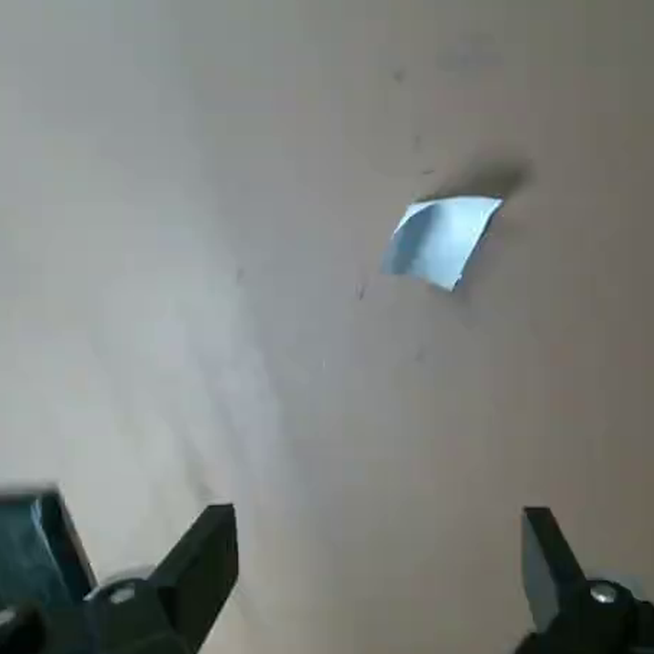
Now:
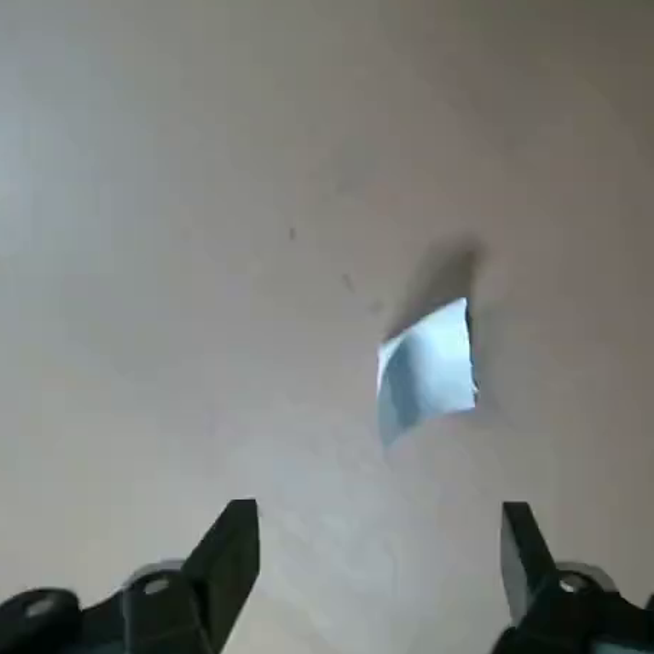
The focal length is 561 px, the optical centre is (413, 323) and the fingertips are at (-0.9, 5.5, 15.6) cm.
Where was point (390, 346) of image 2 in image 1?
[420, 205]
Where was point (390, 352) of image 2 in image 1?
[417, 210]
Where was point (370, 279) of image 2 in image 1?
[434, 148]
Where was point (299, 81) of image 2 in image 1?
out of view
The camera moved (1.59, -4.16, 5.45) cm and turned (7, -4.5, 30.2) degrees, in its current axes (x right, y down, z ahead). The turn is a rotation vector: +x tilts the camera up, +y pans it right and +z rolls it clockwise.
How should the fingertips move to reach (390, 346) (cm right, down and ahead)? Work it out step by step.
Match in image 1: (420, 205)
Lens distortion: small
Corrected for the turn = (420, 205) rotated by (-7, 4.5, -30.2) degrees = (420, 273)
Shift in y = 273 - 346 = -73 px
Pixels from centre = 273 - 323 = -50 px
Depth = (focal length × move down - pixels from centre × move ahead) / shift = (561 × (-4.16) - (-50) × 5.45) / (-73) = (-2333.76 - (-272.5)) / (-73) = -2061.26 / (-73) = 28.2 cm
Right of the camera = (x - centre x) × depth / focal length = (390 - 413) × 28.2 / 561 = -1.2 cm
Down from the camera = (y - centre y) × depth / focal length = (346 - 323) × 28.2 / 561 = 1.2 cm
Offset = (right, down, depth) - fingertips = (-1.2, 1.2, 28.2) - (-0.9, 5.5, 15.6) = (-0.3, -4.3, 12.6) cm
Would the fingertips close on that exact spot? no
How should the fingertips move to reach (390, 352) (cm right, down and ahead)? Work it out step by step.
Match in image 1: (417, 210)
Lens distortion: small
Corrected for the turn = (417, 210) rotated by (-7, 4.5, -30.2) degrees = (420, 279)
Shift in y = 279 - 352 = -73 px
Pixels from centre = 279 - 323 = -44 px
Depth = (focal length × move down - pixels from centre × move ahead) / shift = (561 × (-4.16) - (-44) × 5.45) / (-73) = (-2333.76 - (-239.8)) / (-73) = -2093.96 / (-73) = 28.7 cm
Right of the camera = (x - centre x) × depth / focal length = (390 - 413) × 28.7 / 561 = -1.2 cm
Down from the camera = (y - centre y) × depth / focal length = (352 - 323) × 28.7 / 561 = 1.5 cm
Offset = (right, down, depth) - fingertips = (-1.2, 1.5, 28.7) - (-0.9, 5.5, 15.6) = (-0.3, -4.0, 13.1) cm
Would the fingertips close on that exact spot? no
